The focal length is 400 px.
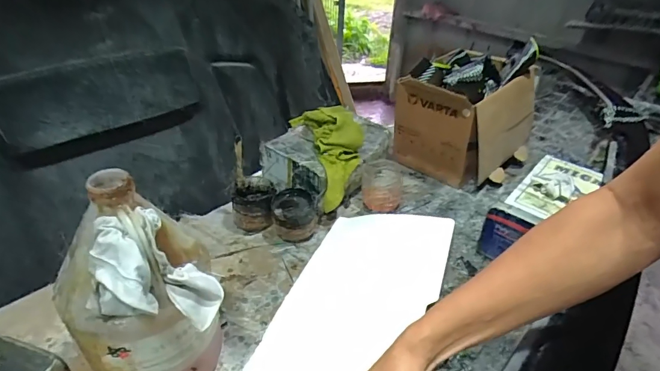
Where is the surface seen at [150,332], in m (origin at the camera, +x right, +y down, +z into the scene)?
(-0.177, 0.145, 0.397)

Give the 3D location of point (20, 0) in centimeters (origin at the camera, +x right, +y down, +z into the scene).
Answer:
(-79.3, -47.3, 106.0)

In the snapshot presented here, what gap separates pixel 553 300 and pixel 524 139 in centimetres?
66.1

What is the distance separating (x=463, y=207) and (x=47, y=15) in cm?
118.6

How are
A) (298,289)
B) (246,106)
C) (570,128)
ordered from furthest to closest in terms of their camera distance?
(246,106) > (570,128) > (298,289)

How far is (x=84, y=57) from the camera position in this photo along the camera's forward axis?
3.955 feet

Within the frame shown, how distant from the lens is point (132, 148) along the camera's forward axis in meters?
1.39

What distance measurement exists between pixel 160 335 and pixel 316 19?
6.721 ft

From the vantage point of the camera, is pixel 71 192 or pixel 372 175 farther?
pixel 71 192

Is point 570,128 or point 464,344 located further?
point 570,128

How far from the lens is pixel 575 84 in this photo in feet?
4.30

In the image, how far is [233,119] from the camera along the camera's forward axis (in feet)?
5.14

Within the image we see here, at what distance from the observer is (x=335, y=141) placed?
0.76 m

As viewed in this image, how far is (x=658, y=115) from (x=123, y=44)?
159.4 cm

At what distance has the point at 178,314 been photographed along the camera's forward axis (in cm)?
40.1

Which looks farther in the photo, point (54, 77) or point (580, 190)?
point (54, 77)

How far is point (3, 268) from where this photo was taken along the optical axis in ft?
3.74

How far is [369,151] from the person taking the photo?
0.84m

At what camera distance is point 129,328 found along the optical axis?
38.9 centimetres

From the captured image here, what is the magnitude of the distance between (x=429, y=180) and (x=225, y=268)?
1.586 feet

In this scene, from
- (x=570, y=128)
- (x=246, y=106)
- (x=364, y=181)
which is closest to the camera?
(x=364, y=181)

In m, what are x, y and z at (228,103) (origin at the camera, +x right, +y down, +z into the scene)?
(-0.385, -0.314, 1.555)

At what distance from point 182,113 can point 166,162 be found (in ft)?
0.64
